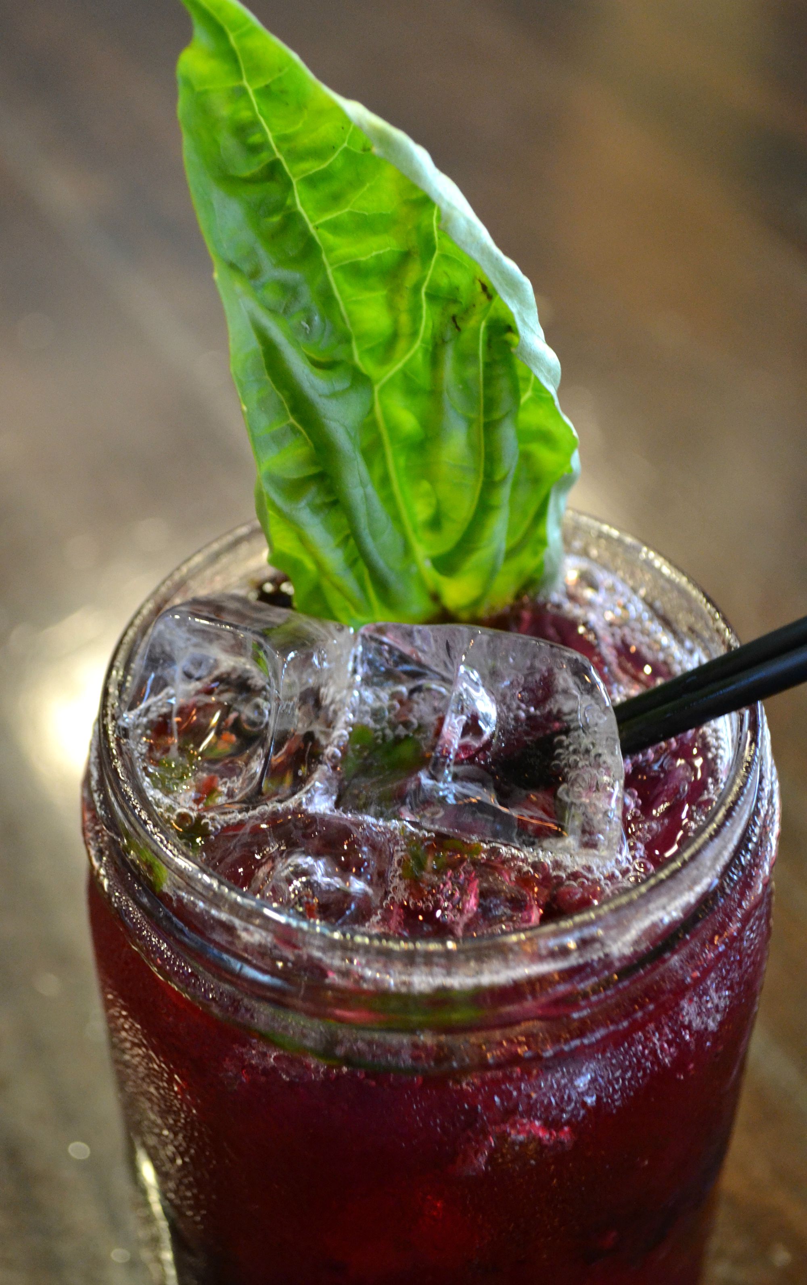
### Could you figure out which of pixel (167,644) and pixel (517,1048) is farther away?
pixel (167,644)

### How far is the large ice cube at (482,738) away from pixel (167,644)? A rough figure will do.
4 centimetres

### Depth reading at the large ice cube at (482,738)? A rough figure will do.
23 centimetres

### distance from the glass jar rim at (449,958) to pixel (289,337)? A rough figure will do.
7 centimetres

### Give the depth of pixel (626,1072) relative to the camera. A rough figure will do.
21 centimetres

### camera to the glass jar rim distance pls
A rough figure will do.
20 centimetres

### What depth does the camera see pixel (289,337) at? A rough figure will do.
22 centimetres

